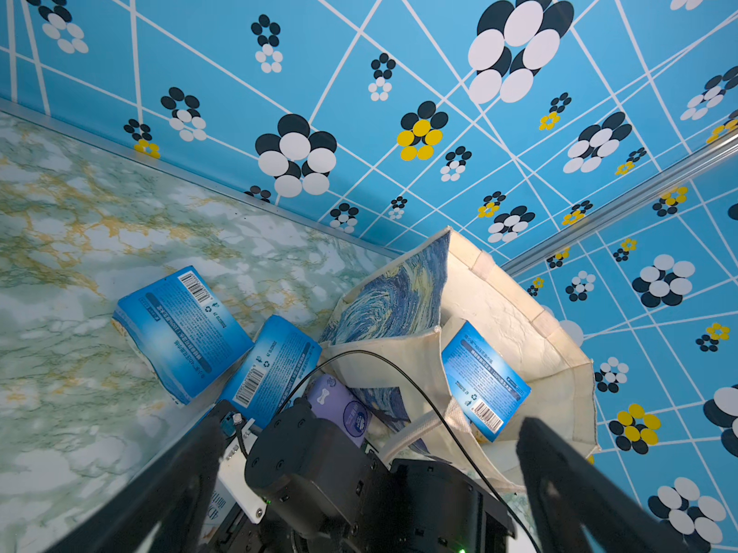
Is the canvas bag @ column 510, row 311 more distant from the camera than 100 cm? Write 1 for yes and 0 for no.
0
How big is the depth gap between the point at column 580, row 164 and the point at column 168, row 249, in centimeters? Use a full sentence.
The depth of the point at column 580, row 164 minus the depth of the point at column 168, row 249 comes out to 24.0 cm.
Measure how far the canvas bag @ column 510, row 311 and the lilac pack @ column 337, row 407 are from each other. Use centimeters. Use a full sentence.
Measured point to point, the canvas bag @ column 510, row 311 and the lilac pack @ column 337, row 407 are 30.9 cm apart.
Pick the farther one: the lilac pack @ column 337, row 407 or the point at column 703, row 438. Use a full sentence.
Comparing the point at column 703, row 438 and the lilac pack @ column 337, row 407, the more distant object is the point at column 703, row 438.
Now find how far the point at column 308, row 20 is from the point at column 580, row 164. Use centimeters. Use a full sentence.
As the crow flies, the point at column 580, row 164 to the point at column 308, row 20 is 64.1 cm.
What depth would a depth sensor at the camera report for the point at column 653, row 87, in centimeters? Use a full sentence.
The camera sees the point at column 653, row 87 at a depth of 56.6 cm.
